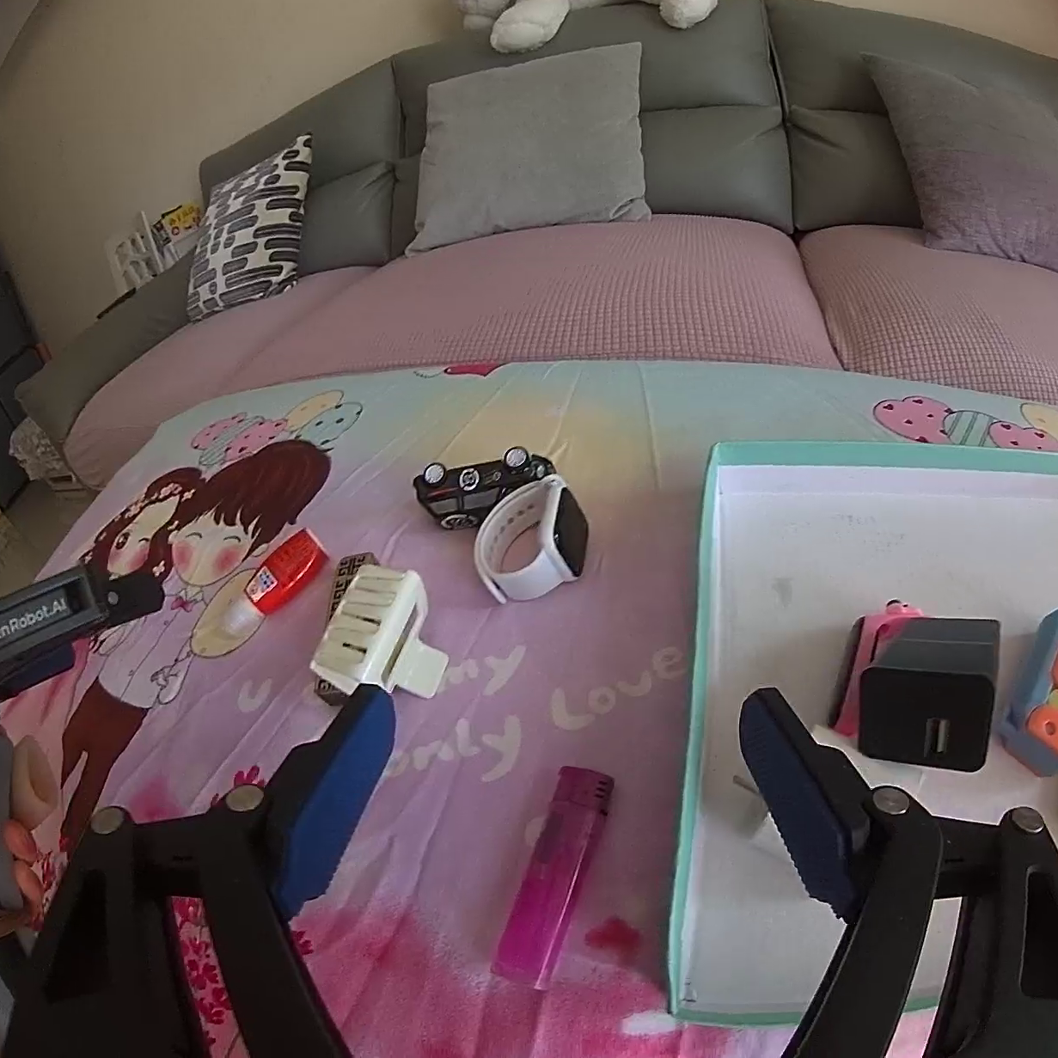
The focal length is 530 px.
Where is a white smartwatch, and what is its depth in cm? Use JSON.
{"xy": [545, 504], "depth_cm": 23.9}
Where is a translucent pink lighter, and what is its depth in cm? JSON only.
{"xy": [531, 943], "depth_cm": 13.4}
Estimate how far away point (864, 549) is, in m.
0.214
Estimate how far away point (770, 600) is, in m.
0.210
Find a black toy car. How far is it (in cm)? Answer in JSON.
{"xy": [459, 497], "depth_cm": 26.4}
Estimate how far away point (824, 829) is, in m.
0.068
